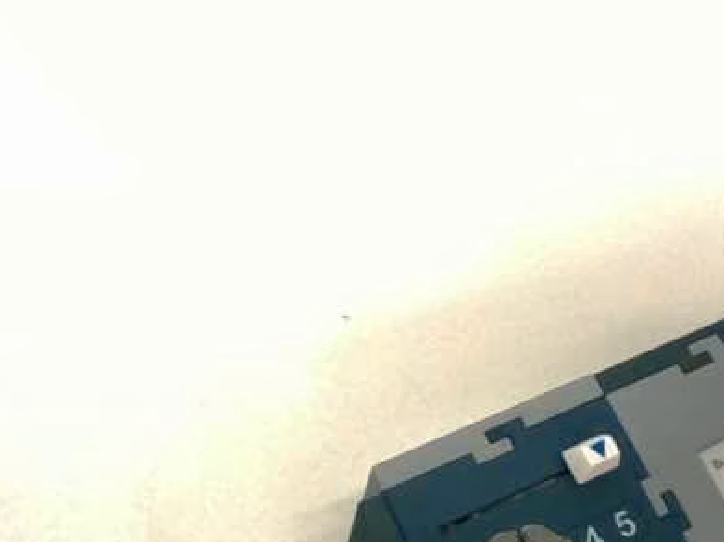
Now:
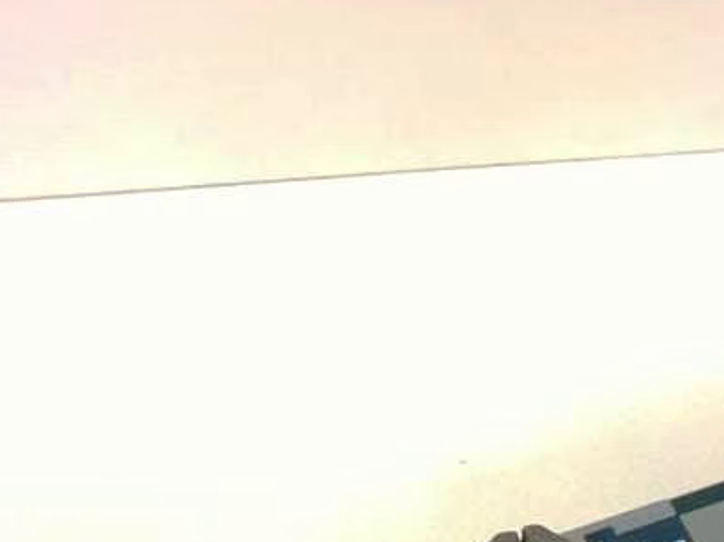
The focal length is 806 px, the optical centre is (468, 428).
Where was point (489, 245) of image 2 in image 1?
[375, 19]
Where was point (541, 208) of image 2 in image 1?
out of view
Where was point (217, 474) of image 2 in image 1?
[30, 354]
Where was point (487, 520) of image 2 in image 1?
[379, 391]
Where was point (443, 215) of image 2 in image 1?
out of view
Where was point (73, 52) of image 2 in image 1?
out of view
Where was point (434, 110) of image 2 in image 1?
out of view
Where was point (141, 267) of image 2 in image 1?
out of view
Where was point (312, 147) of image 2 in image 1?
out of view
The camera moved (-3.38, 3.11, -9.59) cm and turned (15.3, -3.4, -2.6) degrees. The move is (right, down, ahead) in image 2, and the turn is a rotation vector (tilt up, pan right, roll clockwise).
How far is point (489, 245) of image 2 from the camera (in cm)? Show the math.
Match in image 1: (375, 19)
Lens distortion: small
With the camera's turn undone = (375, 19) rotated by (-15.3, 3.4, 2.6) degrees = (442, 261)
Disparity in x = 442 − 489 = -47 px
Pixels from centre = 442 − 468 = -26 px
Depth = (focal length × move right − pixels from centre × move ahead) / disparity = (806 × (-3.38) − (-26) × (-9.59)) / (-47) = (-2724.28 − 249.34) / (-47) = -2973.62 / (-47) = 63.3 cm
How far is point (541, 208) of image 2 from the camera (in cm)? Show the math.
Match in image 1: out of view, so can't triangulate
Estimated depth ≈ 65.7 cm
